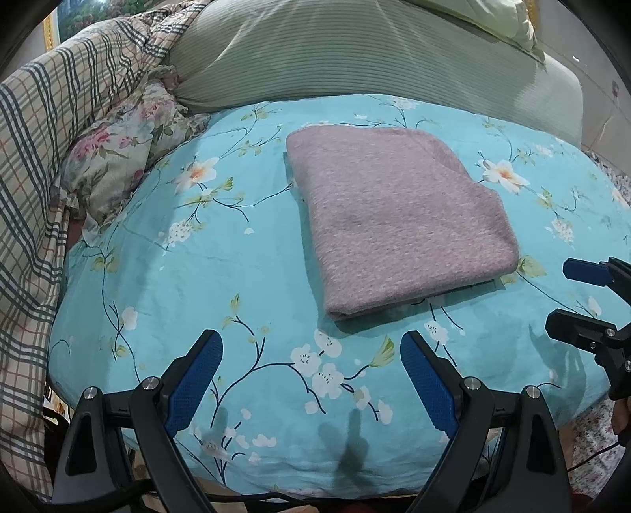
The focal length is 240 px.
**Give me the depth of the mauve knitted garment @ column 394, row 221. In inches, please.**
9.0

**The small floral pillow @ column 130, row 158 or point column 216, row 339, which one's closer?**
point column 216, row 339

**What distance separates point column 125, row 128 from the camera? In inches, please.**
13.6

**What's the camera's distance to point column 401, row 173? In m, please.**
0.269

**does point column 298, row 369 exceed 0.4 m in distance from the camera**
No

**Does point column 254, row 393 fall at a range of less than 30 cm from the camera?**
Yes

